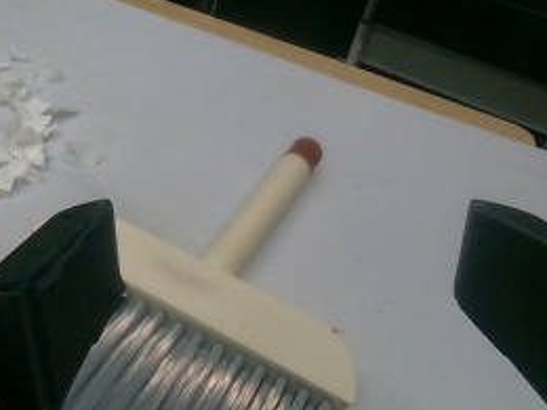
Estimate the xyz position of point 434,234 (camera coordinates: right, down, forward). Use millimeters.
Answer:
(105, 19, 305)

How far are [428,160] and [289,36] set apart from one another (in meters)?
1.616

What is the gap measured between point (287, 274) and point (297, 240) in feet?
0.094

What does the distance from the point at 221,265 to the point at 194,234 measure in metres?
0.037

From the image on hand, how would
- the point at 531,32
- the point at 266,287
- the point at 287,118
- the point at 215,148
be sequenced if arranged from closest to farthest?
1. the point at 266,287
2. the point at 215,148
3. the point at 287,118
4. the point at 531,32

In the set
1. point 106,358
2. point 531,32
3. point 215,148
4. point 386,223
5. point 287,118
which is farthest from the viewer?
point 531,32

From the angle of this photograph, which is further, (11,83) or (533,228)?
(11,83)

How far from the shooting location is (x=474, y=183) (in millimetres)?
365

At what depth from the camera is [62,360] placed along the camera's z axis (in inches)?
2.76

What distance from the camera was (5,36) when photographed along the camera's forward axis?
388 millimetres

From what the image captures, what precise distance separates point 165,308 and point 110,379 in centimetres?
3.7

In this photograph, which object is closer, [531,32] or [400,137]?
[400,137]

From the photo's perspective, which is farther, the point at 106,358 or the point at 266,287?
the point at 266,287

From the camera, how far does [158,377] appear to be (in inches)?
6.98

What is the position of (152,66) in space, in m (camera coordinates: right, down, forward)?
(-0.108, -0.123, 0.402)

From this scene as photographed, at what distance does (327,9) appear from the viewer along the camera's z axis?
1700 mm

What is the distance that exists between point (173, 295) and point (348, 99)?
0.968ft

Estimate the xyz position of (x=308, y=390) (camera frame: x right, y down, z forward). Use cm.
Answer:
(1.4, 7.5, 18.4)

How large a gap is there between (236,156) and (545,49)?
1526 mm

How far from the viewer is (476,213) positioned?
91 mm

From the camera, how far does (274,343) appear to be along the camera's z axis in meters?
0.190

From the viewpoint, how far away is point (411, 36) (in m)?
1.607

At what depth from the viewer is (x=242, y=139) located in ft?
1.120
